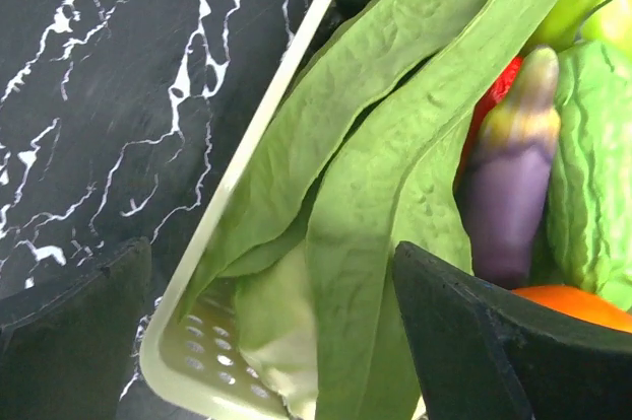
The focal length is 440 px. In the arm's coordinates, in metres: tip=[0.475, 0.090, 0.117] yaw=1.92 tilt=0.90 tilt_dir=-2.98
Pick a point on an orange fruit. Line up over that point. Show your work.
Orange fruit: pixel (567, 300)
Spot straight below the gripper: (263, 247)
Offset right in the image ≈ 0.113 m
Offset up in the image ≈ -0.021 m
Image right, in the arm's axes = (cos(yaw), sin(yaw)) = (cos(1.92), sin(1.92)) = (-0.342, 0.940)
Image up, in the arm's axes = (-sin(yaw), cos(yaw)) = (-0.940, -0.342)
Move = offset right * image right + offset up * image up = 0.113 * (-0.342, 0.940) + (-0.021) * (-0.940, -0.342) = (-0.019, 0.113) m
Goal = tip + move = (0.475, 0.090) + (-0.019, 0.113) = (0.456, 0.203) m
Length of the move = sqrt((-0.019)^2 + 0.113^2) = 0.115 m
Already lined up (within 0.02 m)? 0.115 >= 0.02, so no
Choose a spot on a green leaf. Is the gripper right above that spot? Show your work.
Green leaf: pixel (384, 204)
Spot straight below the gripper: (263, 247)
Offset right in the image ≈ 0.037 m
Offset up in the image ≈ 0.015 m
Image right, in the arm's axes = (cos(yaw), sin(yaw)) = (cos(1.92), sin(1.92)) = (-0.342, 0.940)
Image up, in the arm's axes = (-sin(yaw), cos(yaw)) = (-0.940, -0.342)
Move = offset right * image right + offset up * image up = 0.037 * (-0.342, 0.940) + 0.015 * (-0.940, -0.342) = (-0.027, 0.030) m
Goal = tip + move = (0.475, 0.090) + (-0.027, 0.030) = (0.448, 0.120) m
Length of the move = sqrt((-0.027)^2 + 0.030^2) = 0.040 m
Lined up (within 0.02 m)? 0.040 >= 0.02, so no
